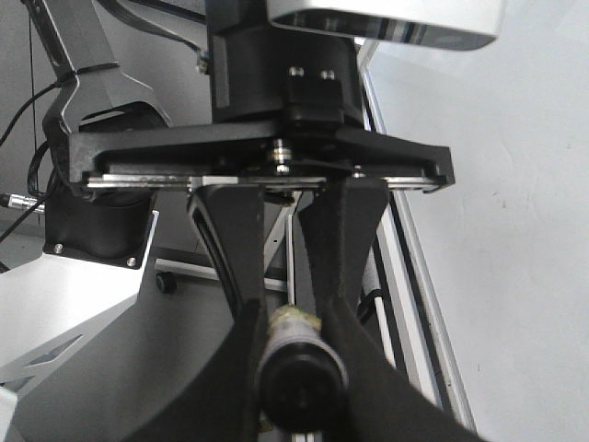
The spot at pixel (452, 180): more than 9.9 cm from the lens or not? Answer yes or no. yes
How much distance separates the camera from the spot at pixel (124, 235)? The spot at pixel (124, 235) sits about 42.9 cm away.
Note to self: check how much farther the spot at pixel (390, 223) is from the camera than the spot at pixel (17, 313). My estimate is 19.6 cm.
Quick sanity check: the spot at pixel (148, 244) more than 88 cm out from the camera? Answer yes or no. no
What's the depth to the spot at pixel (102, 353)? Around 108.9 cm.
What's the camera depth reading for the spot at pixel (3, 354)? I'd say 38.5 cm.
